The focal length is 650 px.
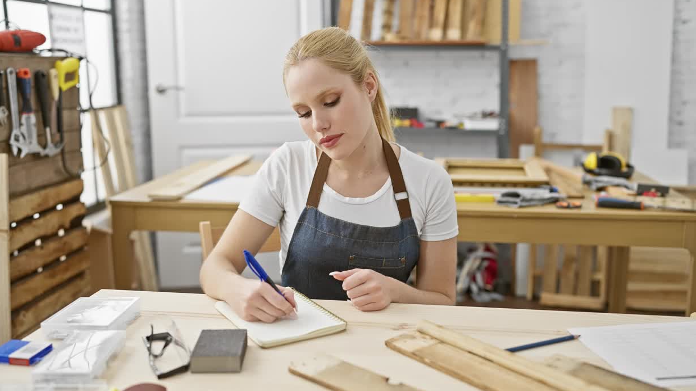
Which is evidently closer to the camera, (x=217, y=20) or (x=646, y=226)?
(x=646, y=226)

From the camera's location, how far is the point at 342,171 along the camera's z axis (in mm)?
1686

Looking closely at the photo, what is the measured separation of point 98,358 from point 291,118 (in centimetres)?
323

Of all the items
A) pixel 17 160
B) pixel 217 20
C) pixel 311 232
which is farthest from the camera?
pixel 217 20

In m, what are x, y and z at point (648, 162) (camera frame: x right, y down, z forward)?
(2.05, -0.22, 4.47)

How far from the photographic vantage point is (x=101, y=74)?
383cm

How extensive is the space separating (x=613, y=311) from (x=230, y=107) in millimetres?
2506

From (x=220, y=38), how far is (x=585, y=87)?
98.1 inches

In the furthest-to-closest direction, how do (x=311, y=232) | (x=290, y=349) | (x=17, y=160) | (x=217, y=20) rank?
(x=217, y=20), (x=17, y=160), (x=311, y=232), (x=290, y=349)

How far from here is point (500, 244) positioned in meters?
4.62

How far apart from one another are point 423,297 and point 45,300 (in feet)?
4.90

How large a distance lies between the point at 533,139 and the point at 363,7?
1493 mm

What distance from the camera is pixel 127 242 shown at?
100 inches

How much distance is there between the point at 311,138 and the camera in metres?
1.49

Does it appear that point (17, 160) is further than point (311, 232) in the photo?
Yes

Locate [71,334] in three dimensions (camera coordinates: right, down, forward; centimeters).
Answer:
(-49, 25, 115)

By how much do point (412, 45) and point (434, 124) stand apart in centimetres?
55

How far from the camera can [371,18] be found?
14.7 ft

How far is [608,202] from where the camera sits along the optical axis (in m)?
2.40

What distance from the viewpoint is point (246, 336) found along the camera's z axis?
114 centimetres

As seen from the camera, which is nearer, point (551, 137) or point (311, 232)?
point (311, 232)

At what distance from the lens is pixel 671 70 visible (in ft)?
14.6

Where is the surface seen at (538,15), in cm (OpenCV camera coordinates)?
(131, -124, 452)
